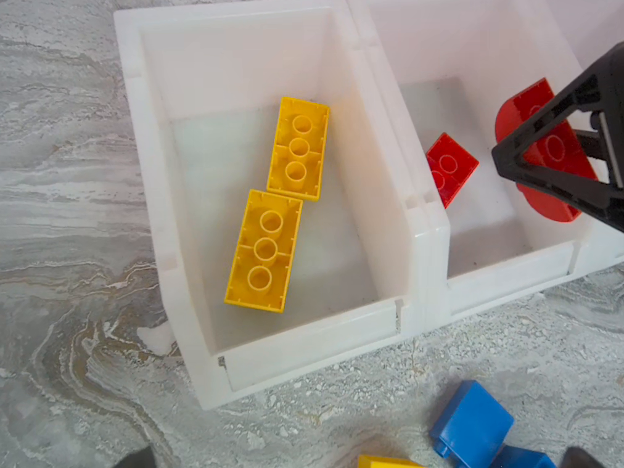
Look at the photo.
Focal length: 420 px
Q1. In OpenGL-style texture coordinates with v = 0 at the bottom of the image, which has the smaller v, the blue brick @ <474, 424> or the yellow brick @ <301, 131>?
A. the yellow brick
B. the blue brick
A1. B.

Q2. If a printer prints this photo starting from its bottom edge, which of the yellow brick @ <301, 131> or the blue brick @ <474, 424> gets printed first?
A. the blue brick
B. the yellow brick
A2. A.

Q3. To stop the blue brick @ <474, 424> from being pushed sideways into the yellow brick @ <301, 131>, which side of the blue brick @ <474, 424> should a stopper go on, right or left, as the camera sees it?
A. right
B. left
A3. B.

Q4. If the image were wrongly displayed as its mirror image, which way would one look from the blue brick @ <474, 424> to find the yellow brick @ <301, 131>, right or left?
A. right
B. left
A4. A.

